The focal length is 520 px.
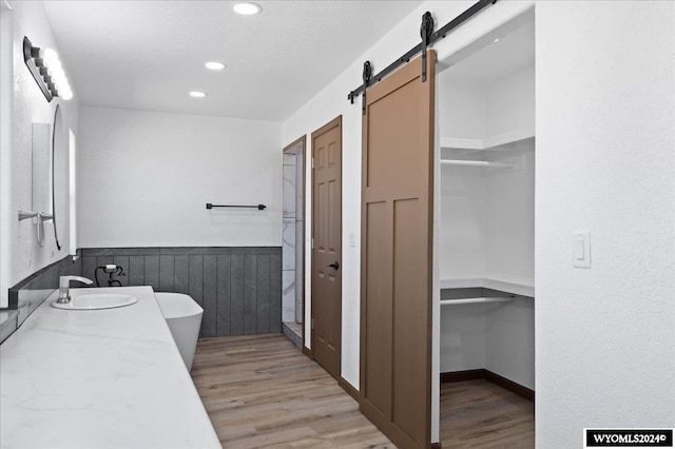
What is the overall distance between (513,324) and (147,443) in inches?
133

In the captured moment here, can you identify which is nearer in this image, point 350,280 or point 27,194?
point 27,194

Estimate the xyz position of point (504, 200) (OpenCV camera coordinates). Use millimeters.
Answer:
(1265, -180, 3920)

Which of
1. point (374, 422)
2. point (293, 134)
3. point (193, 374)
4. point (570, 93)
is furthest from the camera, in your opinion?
point (293, 134)

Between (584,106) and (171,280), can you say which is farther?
(171,280)

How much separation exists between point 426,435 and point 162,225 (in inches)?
148

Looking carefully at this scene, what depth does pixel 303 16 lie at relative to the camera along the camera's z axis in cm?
286

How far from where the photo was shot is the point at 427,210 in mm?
2574

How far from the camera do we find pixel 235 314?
5.64 meters

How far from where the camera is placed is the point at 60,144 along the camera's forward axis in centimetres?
345

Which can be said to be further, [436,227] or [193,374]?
[193,374]

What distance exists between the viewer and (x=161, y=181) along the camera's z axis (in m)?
5.38

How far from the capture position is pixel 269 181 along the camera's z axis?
577 centimetres

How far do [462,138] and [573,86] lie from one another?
237cm

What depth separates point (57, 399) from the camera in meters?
1.19

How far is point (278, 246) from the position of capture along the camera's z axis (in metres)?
5.79

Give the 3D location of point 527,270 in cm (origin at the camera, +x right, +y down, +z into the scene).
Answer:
(135, 33, 368)

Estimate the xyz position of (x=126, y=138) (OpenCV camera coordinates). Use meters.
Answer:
(-2.14, -0.87, 5.25)

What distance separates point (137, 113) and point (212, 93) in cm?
118

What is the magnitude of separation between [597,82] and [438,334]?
61.0 inches

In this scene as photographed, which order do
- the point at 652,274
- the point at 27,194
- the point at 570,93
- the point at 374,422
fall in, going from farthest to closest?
the point at 374,422 > the point at 27,194 > the point at 570,93 > the point at 652,274

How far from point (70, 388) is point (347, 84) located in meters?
2.99

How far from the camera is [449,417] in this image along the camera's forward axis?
3301 millimetres
